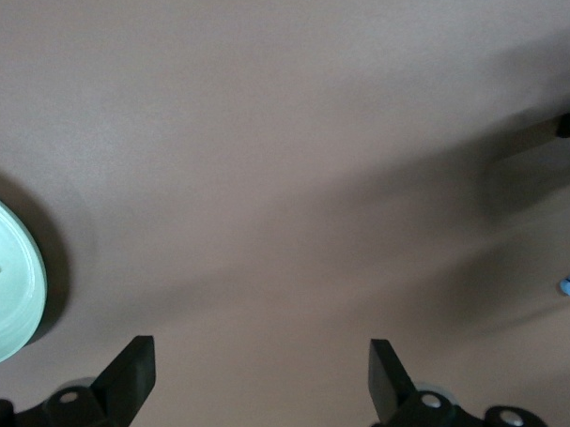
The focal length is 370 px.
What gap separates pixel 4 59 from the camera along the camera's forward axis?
0.975 feet

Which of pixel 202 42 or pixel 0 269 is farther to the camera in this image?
pixel 0 269

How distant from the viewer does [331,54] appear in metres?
0.312

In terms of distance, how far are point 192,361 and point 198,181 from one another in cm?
19.4

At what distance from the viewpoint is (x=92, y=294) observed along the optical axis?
0.355m

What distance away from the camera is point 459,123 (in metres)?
0.334

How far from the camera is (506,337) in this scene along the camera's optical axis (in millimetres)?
399

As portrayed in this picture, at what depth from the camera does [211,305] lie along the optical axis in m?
0.366

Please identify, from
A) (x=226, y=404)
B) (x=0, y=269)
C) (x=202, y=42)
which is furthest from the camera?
(x=226, y=404)

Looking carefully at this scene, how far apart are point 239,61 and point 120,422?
0.275 meters

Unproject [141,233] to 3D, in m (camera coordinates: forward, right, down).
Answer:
(0.342, -0.135, 0.019)

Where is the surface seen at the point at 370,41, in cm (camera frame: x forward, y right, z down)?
(31.2, 7.3, -14.7)

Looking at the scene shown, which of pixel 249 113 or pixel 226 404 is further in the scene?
pixel 226 404

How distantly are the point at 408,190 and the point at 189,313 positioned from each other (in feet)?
0.817

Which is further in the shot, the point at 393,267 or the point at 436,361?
the point at 436,361

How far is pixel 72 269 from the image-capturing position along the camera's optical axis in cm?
34.7

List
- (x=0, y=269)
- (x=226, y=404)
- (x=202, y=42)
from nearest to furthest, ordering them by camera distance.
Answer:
(x=202, y=42) < (x=0, y=269) < (x=226, y=404)

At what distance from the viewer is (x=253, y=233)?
0.349 m

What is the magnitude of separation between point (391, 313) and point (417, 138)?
182 mm

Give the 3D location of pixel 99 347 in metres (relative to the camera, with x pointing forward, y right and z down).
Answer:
(0.370, -0.192, 0.138)

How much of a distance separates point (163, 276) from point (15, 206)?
14.6 cm

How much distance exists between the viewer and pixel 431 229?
360mm

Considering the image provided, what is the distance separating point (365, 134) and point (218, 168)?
0.137m
